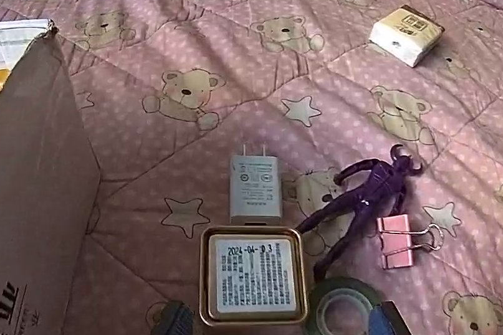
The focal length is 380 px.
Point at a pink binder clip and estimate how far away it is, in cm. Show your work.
Position in the image: (399, 246)
Endpoints: (408, 216), (413, 261)
Span in the image = √((413 − 408)² + (261 − 216)²) = 45 px
Physical span ≈ 2.8 cm
Distance = focal length × physical span / span in the image = 380 × 2.8 / 45 = 23.6 cm
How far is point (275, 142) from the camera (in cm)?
26.2
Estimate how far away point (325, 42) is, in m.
0.326
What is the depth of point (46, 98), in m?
0.136
